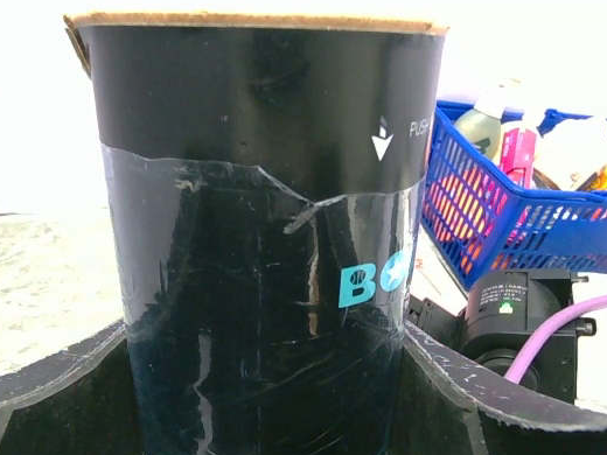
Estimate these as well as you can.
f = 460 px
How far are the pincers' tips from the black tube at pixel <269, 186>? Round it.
9 centimeters
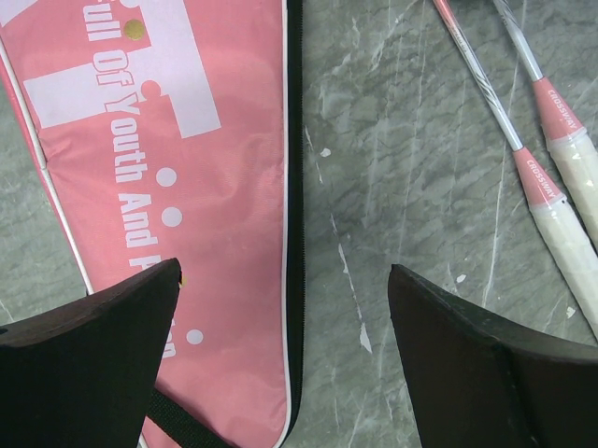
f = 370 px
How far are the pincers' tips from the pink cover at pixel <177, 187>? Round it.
11 centimeters
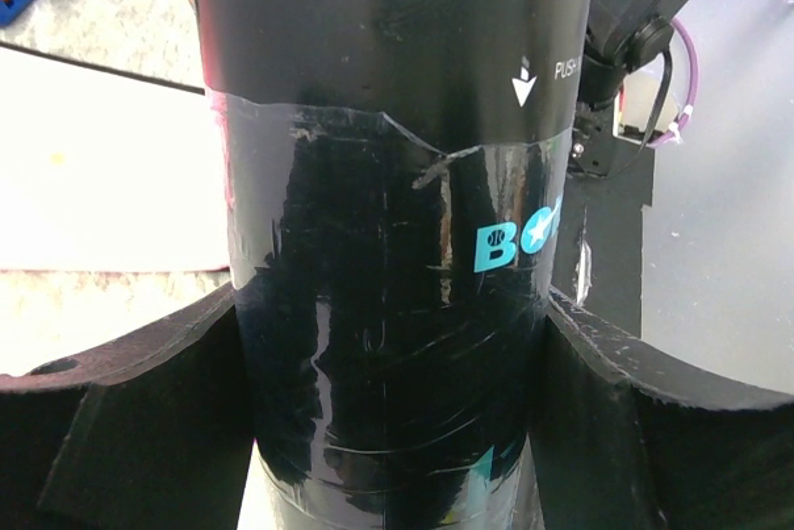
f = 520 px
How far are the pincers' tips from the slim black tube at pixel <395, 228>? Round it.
8 centimeters
